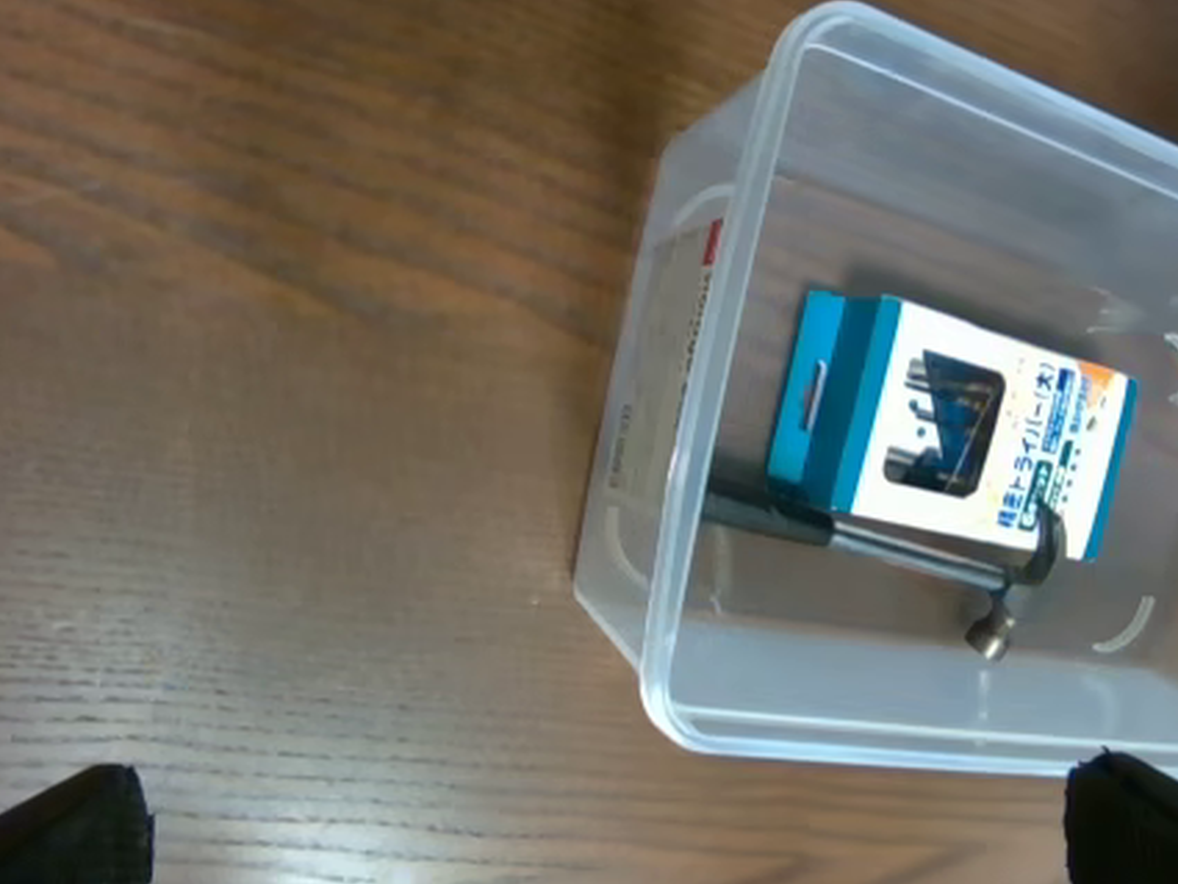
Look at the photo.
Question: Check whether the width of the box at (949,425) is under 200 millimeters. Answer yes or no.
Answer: Yes

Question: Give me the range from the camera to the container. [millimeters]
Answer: Roughly 314 millimeters.

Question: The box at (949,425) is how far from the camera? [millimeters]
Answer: Close to 321 millimeters.

